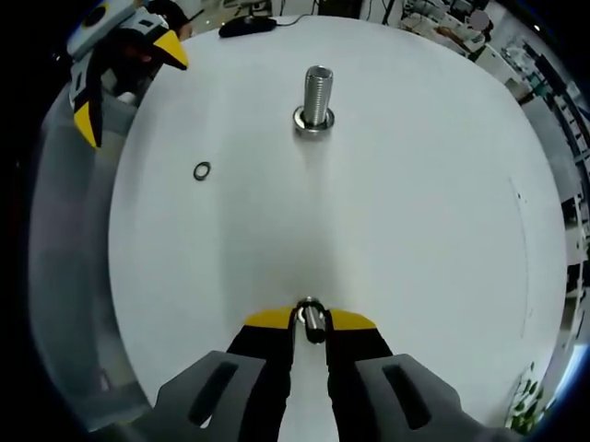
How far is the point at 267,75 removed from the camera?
0.184 m

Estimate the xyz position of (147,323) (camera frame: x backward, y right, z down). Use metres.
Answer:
(-0.125, -0.148, 0.095)

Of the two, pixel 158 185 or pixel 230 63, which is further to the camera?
pixel 230 63

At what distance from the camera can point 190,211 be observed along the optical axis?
0.483ft

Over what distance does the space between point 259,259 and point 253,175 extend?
6.8 cm

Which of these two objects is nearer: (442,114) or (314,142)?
(314,142)

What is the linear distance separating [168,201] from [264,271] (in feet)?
0.363

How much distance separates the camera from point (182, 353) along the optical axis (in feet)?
0.399

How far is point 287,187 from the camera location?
0.502ft

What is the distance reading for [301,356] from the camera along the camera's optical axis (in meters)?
0.127

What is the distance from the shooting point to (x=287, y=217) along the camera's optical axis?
0.486 feet

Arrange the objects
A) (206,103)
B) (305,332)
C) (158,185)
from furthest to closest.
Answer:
(206,103), (158,185), (305,332)

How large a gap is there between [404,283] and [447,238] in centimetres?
6.6

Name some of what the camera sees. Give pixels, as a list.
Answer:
- small bolt [312,318]

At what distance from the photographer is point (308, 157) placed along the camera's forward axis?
0.523 ft

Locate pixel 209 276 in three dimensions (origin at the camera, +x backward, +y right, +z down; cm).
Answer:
(-13.7, -7.2, 4.0)

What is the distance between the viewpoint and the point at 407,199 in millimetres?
155

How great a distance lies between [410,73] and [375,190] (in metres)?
0.241
